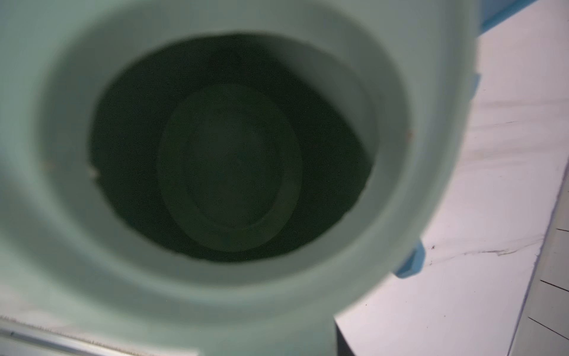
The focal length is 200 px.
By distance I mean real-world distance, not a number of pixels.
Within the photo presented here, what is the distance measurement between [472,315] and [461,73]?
39.5cm

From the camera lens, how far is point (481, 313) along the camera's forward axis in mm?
280

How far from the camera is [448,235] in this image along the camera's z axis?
274 mm

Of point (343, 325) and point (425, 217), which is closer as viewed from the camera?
point (425, 217)

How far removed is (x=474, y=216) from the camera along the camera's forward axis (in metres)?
0.276

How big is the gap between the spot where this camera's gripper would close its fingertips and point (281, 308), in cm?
6.9

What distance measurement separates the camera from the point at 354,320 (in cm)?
26.6

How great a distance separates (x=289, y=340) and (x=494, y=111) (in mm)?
394

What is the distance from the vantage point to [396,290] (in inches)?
10.64

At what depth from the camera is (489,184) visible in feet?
0.905

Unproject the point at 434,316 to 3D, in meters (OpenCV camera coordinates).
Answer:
(0.216, 0.179, 0.275)

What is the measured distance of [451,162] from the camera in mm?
35

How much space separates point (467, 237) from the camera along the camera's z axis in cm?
27.6

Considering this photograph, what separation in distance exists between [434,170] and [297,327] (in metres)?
0.036

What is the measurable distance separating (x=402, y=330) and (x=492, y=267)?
0.154 meters

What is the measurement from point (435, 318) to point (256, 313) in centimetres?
36.6

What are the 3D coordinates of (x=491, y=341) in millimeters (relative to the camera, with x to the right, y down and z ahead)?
(302, 216, 282)

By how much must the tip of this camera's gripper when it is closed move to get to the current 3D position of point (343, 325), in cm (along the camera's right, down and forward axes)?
(8.6, 13.2, 16.9)

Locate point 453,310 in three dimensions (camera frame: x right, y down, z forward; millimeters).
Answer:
(245, 172, 277)

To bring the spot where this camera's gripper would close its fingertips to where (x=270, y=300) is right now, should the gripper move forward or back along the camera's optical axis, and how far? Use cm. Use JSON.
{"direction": "back", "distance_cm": 6.3}

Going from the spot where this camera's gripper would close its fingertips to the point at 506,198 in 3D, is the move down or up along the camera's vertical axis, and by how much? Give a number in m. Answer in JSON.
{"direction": "up", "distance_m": 0.024}

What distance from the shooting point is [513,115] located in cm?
27.5

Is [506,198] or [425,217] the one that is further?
[506,198]

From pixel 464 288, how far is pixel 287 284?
14.90 inches

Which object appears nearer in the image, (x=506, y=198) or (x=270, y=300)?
(x=270, y=300)
